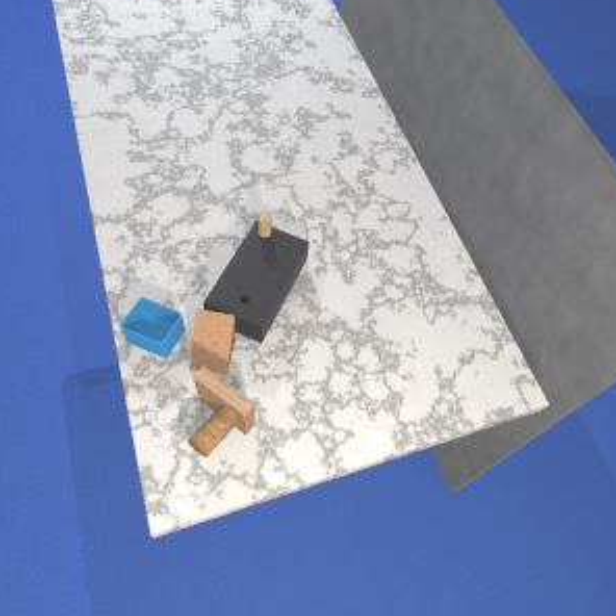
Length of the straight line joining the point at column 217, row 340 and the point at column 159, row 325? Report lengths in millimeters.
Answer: about 116 mm
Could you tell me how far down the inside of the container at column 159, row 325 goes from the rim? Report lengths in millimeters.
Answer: about 47 mm
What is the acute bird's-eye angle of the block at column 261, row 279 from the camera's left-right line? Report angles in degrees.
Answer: about 67 degrees
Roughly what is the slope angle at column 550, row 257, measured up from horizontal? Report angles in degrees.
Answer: about 90 degrees
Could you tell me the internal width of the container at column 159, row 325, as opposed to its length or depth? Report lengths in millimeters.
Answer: about 59 mm
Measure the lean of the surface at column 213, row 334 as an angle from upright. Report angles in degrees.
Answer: about 42 degrees
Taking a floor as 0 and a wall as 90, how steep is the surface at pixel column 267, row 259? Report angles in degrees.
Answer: about 0 degrees
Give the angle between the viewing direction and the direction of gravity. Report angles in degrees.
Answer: about 32 degrees
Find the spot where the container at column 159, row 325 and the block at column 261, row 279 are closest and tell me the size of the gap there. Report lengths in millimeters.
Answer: about 36 mm
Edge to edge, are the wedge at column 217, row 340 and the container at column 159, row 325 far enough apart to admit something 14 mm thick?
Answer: yes
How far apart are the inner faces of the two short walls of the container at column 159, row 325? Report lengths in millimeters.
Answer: about 70 mm
